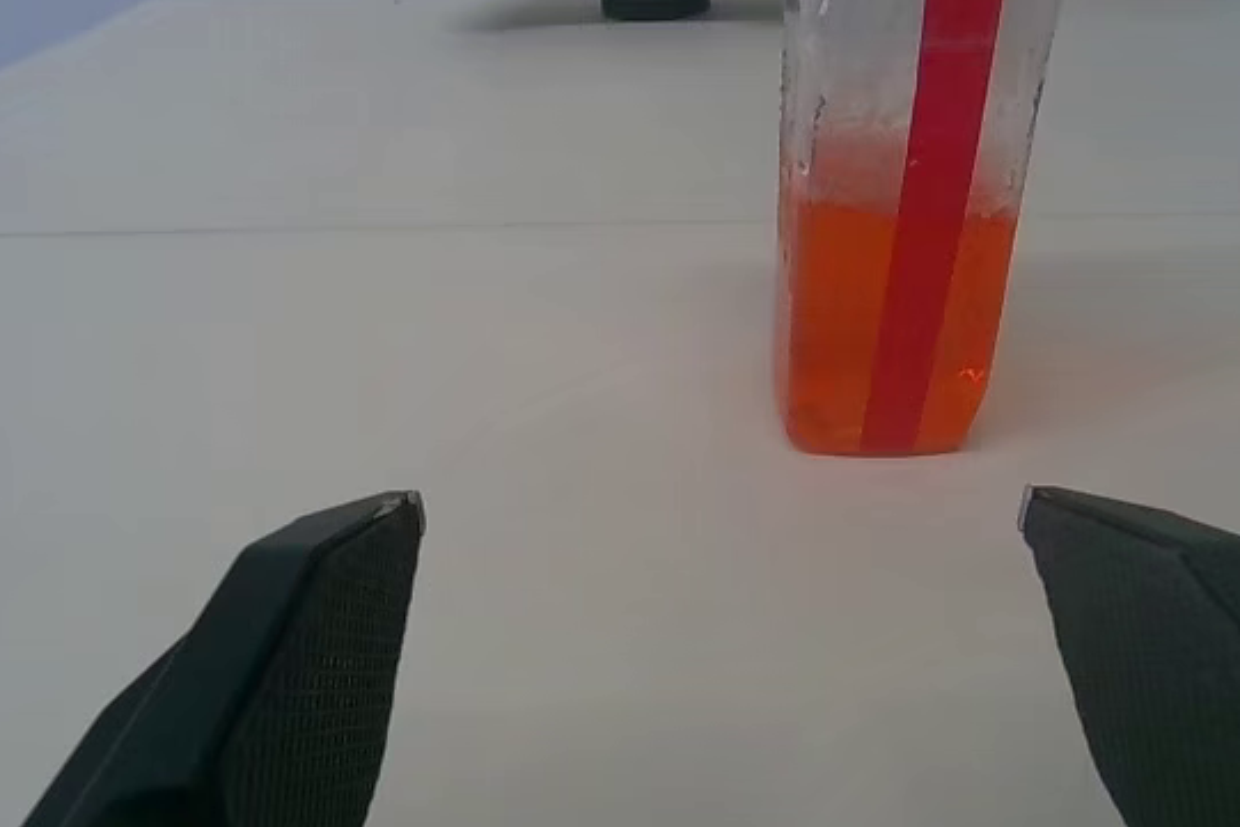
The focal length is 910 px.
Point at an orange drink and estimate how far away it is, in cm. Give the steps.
Location: (833, 319)
Endpoints: (781, 166), (1026, 171)
Apparent size = sqrt((1026 - 781)^2 + (171 - 166)^2) = 245 px
Physical size: about 4.4 cm
Depth = focal length * physical size / apparent size = 910 * 4.4 / 245 = 16.3 cm
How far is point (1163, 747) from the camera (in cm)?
7.4
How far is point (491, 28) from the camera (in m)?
0.515
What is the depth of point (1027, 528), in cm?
10.0
